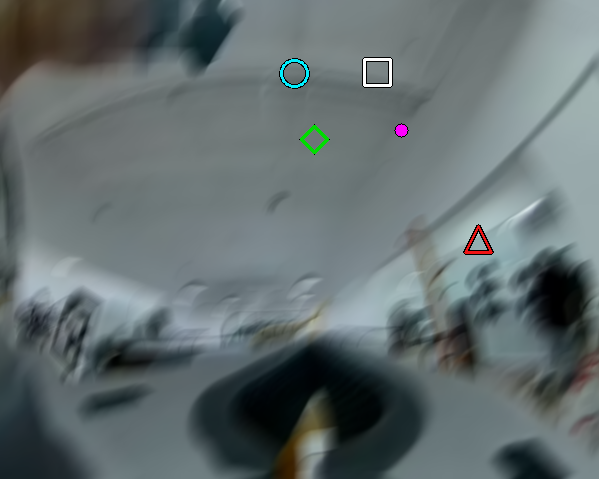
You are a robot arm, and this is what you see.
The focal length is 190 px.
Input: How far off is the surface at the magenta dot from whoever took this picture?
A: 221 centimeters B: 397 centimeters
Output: A
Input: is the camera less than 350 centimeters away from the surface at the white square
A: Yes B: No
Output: A
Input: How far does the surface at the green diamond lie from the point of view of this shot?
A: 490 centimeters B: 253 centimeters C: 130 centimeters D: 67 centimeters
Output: B
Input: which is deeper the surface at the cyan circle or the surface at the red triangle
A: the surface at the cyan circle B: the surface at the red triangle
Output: B
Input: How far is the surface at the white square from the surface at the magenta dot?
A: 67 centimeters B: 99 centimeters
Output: B
